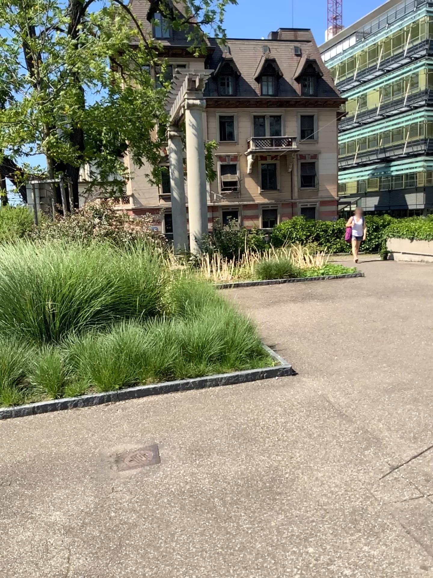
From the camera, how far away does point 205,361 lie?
14.7ft

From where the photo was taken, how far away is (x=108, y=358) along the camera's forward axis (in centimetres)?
416

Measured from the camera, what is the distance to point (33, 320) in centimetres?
465

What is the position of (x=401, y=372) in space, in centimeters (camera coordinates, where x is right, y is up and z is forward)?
(158, -76, 406)

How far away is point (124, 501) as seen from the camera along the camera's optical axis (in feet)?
8.34

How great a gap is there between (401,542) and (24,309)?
3658mm

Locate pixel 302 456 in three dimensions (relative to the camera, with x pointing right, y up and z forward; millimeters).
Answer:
(519, -1037, 2863)

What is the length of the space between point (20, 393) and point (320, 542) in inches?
113

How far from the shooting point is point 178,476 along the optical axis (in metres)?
2.75

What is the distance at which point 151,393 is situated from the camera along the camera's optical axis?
4.10 meters

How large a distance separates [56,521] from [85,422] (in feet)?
3.97

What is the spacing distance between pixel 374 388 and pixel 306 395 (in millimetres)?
540

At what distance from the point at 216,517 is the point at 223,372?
197 cm

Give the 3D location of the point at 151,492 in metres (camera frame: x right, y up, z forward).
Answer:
(-0.35, -1.14, 2.61)

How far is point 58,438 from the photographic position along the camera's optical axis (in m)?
3.35

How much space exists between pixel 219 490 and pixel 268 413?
1.02 metres

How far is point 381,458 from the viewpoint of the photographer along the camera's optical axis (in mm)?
2758

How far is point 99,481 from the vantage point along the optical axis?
2.77 m
